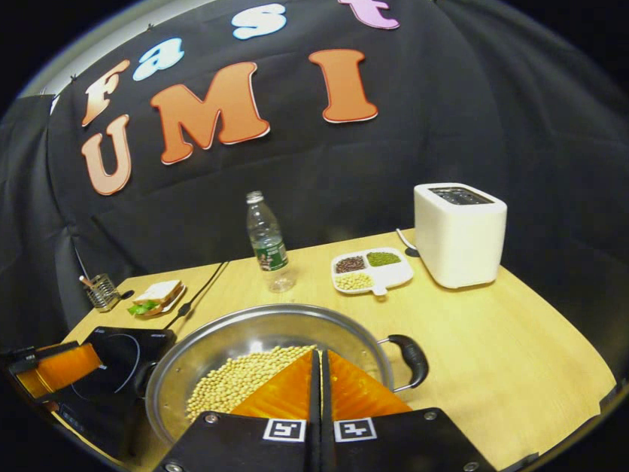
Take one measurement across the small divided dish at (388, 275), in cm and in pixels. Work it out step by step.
Real size ≈ 16.0 cm
Edge pixels: (330, 271), (412, 271)
Size in pixels = 412 - 330 = 82 px
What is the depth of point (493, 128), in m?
0.562
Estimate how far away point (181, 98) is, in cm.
49.7
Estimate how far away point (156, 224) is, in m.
0.677
